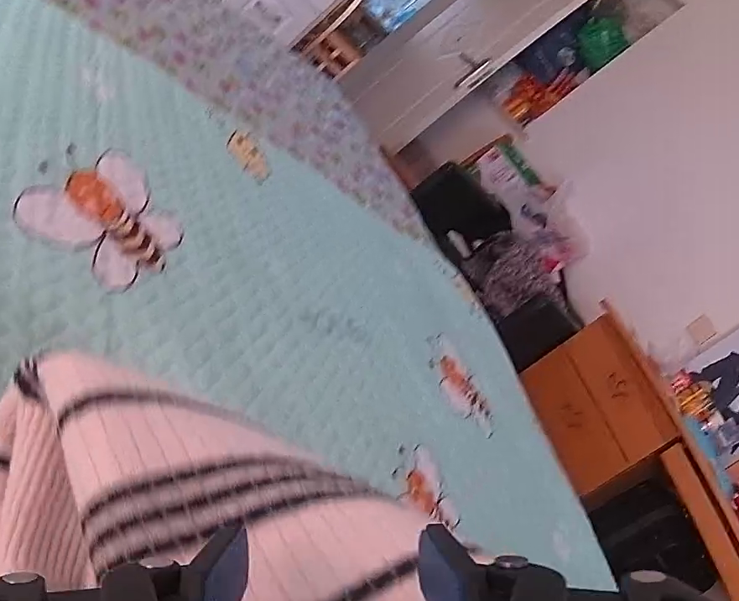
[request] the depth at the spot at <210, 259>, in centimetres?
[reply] 55.2 cm
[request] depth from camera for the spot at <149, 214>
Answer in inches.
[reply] 20.5 in
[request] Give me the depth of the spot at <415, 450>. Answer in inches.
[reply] 24.3 in
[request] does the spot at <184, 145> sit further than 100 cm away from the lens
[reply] nope
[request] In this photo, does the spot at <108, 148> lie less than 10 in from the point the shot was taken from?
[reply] nope
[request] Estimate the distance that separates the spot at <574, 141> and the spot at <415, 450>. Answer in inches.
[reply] 89.2 in
